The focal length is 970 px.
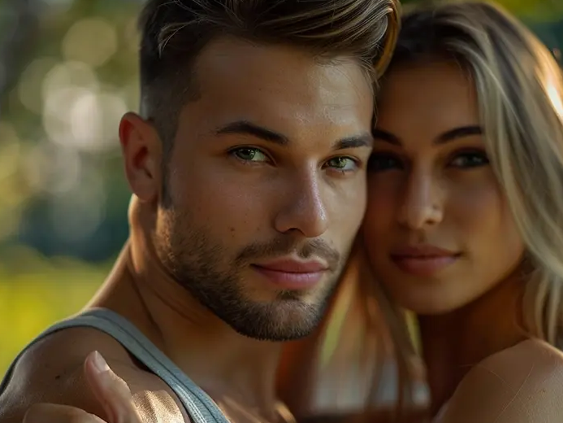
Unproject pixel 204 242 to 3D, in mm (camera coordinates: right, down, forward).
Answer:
(-183, 74, 2299)

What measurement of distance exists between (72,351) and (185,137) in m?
0.58

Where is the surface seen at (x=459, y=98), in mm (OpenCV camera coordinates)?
(460, -290, 2496)

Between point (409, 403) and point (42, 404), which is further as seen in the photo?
point (409, 403)

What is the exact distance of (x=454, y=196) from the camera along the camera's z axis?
2513mm

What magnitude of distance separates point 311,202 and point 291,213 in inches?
2.1

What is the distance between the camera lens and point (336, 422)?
9.97ft

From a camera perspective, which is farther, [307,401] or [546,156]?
[307,401]

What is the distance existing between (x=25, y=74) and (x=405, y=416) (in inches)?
271

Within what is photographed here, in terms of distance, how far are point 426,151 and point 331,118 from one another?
0.33 m

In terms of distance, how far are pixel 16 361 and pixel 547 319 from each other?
4.41 feet

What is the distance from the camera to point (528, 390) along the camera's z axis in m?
2.18

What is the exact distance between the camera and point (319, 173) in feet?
7.56

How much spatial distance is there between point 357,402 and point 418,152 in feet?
3.35

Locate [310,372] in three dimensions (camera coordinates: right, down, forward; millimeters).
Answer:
(96, 525, 3148)

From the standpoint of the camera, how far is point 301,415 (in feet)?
9.93

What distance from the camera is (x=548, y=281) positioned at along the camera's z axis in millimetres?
2532

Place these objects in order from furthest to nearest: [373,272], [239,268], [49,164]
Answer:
[49,164]
[373,272]
[239,268]

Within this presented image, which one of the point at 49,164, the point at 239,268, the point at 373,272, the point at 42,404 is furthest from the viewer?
the point at 49,164

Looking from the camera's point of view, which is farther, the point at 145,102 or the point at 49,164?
the point at 49,164

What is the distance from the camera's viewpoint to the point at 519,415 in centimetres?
212

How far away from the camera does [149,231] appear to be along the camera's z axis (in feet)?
8.21

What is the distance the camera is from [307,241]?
7.42 ft
